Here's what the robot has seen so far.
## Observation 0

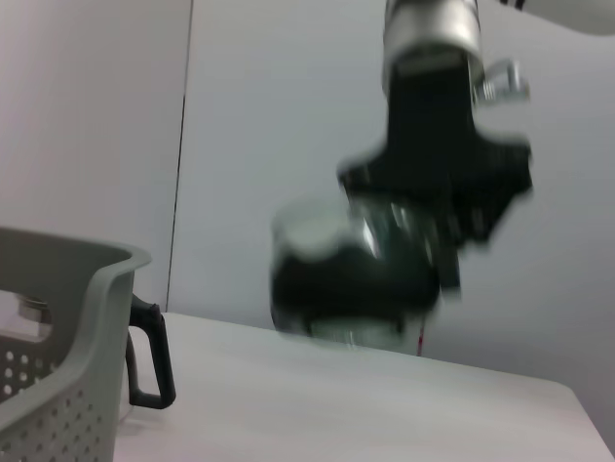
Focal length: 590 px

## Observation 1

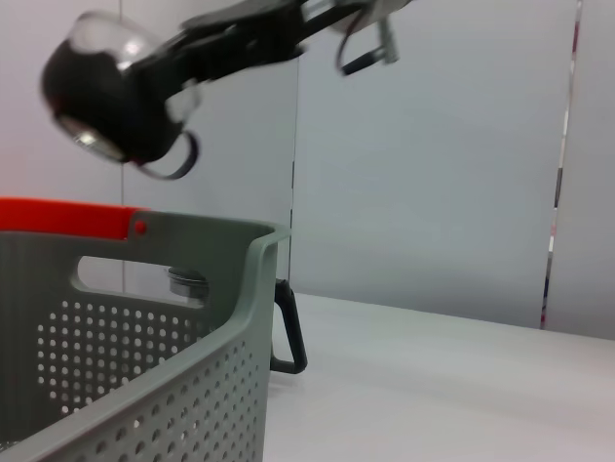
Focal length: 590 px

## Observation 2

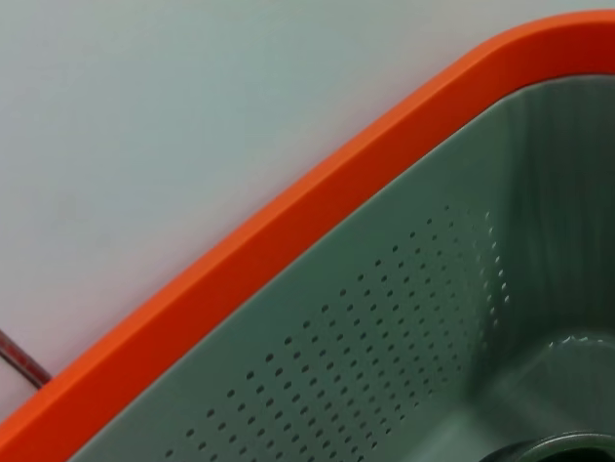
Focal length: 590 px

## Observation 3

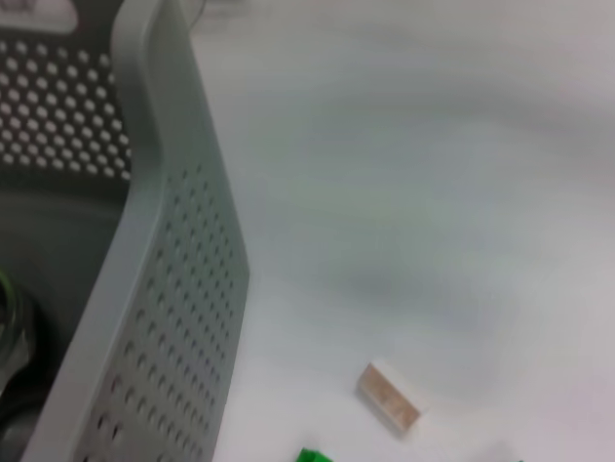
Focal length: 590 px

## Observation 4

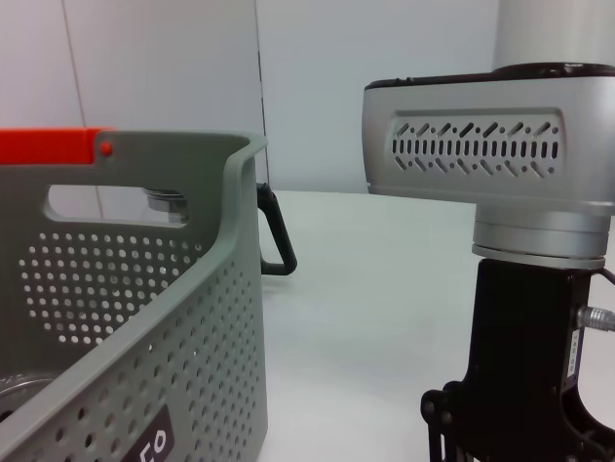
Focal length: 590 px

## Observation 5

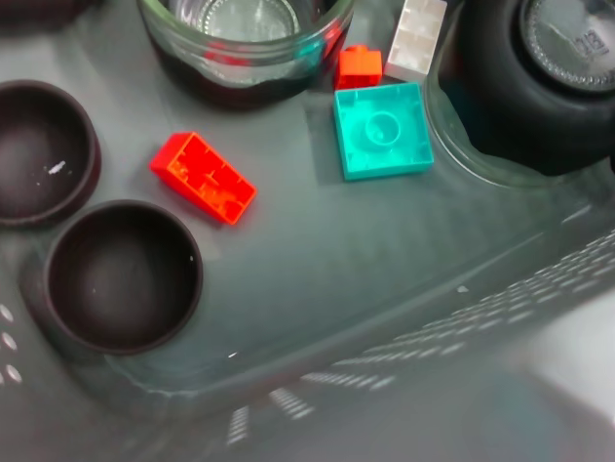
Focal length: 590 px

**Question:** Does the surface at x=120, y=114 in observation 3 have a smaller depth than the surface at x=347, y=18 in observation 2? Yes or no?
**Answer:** no

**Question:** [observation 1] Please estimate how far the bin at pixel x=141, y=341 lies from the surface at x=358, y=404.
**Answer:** 23.3 centimetres

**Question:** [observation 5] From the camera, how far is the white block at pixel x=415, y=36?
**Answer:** 22.3 centimetres

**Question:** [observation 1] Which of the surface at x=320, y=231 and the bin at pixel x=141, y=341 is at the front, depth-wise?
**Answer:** the bin at pixel x=141, y=341

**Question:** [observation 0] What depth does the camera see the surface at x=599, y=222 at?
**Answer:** 82.0 centimetres

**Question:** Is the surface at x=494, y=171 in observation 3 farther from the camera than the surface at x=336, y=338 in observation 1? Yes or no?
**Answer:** no

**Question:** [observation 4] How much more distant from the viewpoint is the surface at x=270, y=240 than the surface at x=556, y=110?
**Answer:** 51.7 centimetres

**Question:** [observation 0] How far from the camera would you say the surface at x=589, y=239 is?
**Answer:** 82.3 centimetres

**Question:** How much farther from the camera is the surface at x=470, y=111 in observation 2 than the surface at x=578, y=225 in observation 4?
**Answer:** 3.3 centimetres

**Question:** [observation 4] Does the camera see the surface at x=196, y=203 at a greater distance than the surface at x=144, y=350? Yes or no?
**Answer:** yes

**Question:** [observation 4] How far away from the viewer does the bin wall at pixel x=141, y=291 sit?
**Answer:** 41.3 centimetres

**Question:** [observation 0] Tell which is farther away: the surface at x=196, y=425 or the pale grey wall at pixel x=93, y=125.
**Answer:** the pale grey wall at pixel x=93, y=125

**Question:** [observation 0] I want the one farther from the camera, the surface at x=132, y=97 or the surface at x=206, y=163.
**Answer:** the surface at x=206, y=163

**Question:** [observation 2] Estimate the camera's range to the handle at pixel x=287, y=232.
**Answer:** 21.3 centimetres

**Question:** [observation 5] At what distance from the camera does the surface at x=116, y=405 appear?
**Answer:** 19.5 centimetres

